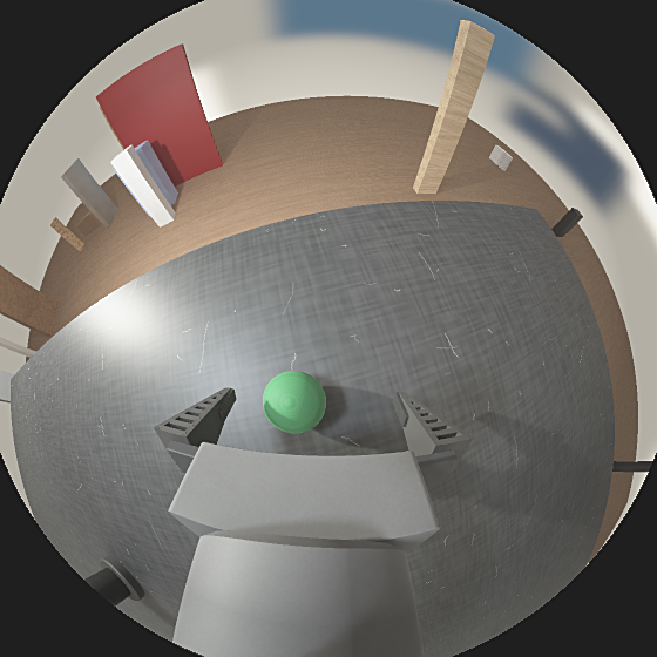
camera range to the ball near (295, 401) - 0.12 meters.
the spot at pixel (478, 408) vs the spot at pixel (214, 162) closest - The spot at pixel (478, 408).
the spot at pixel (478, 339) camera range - 0.17 meters.
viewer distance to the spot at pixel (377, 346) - 0.17 meters.
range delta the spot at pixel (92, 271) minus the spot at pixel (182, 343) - 0.99 meters.
